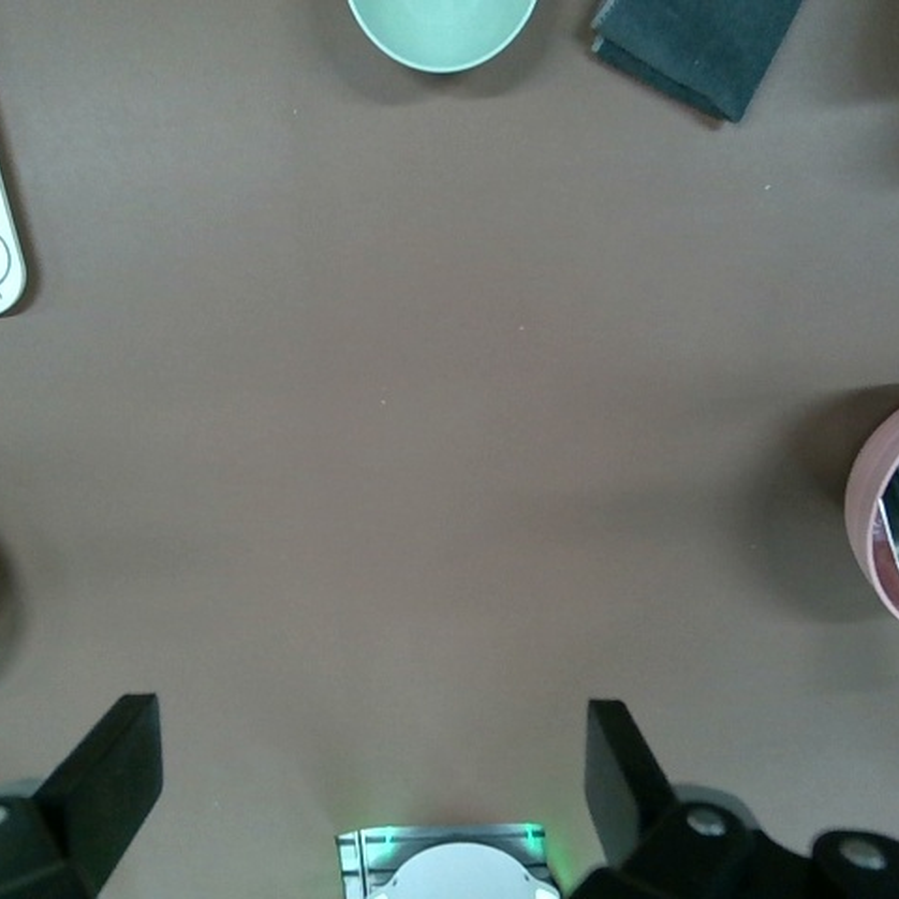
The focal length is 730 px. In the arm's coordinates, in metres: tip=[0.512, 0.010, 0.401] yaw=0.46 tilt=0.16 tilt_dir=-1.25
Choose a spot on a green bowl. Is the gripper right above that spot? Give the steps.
Green bowl: at (433, 36)
Spot straight below the gripper: (419, 389)
Gap right in the picture ~ 0.013 m
Gap up in the picture ~ 0.234 m
Picture right, in the arm's axes = (cos(yaw), sin(yaw)) = (cos(0.46), sin(0.46)) = (0.896, 0.444)
Picture up, in the arm's axes = (-sin(yaw), cos(yaw)) = (-0.444, 0.896)
Move = gap right * picture right + gap up * picture up = 0.013 * (0.896, 0.444) + 0.234 * (-0.444, 0.896) = (-0.092, 0.215) m
New position = tip + move = (0.512, 0.010) + (-0.092, 0.215) = (0.420, 0.225) m
Distance to move = sqrt((-0.092)**2 + 0.215**2) = 0.234 m
Lined up (within 0.02 m)? 0.234 >= 0.02, so no
